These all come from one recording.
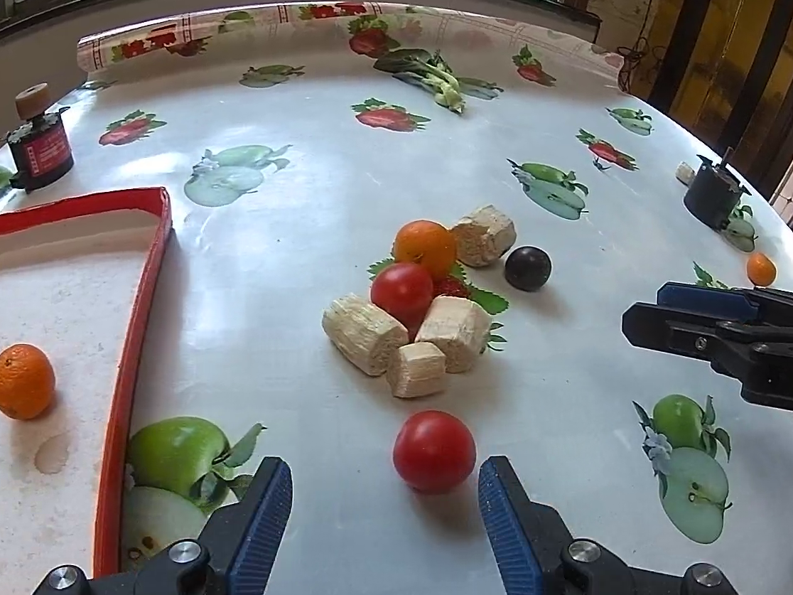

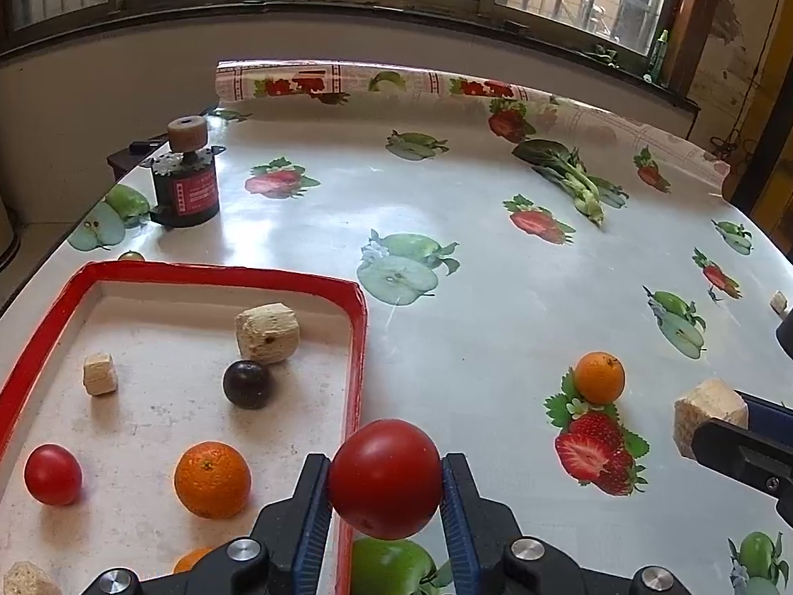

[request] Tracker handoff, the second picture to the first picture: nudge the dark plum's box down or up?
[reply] up
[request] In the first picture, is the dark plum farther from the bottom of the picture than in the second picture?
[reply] yes
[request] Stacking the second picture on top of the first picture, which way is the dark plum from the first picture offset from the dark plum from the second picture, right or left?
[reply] right
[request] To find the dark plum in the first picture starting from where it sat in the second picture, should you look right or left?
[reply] right
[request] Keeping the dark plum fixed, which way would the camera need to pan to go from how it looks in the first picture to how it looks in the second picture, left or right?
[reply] right
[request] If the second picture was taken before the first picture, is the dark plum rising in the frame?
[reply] yes
